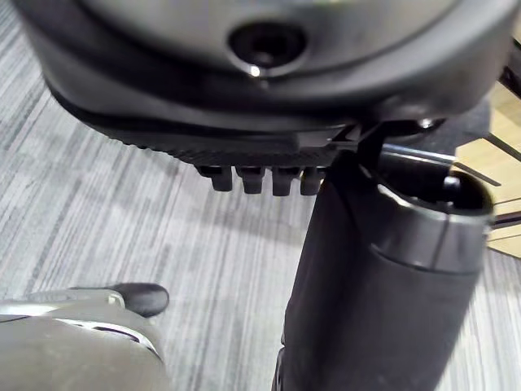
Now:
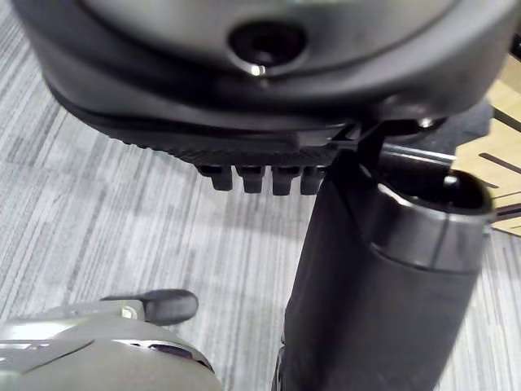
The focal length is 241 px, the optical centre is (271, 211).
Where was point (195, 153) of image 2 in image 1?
on the gripper
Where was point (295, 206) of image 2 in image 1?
[277, 207]
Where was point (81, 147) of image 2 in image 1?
[60, 134]
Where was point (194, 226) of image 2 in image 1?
[170, 220]
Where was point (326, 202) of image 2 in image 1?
on the gripper
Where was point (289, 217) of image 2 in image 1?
[269, 217]
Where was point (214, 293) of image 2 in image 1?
[187, 290]
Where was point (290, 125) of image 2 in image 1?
on the gripper
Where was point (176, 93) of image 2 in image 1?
on the gripper
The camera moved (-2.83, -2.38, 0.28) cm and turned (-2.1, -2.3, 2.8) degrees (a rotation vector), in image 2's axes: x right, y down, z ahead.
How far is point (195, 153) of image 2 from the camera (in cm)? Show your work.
Match in image 1: it moves with the camera, so can't triangulate
Estimated depth ~ 7.5 cm
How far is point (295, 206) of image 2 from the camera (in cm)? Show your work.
Match in image 1: (277, 207)
Lens distortion: small
Without the rotation = (277, 207) rotated by (2.1, 2.3, -2.8) degrees = (286, 198)
Disparity in x = 286 - 295 = -9 px, too small to triangulate
Estimated depth ~ 69.5 cm
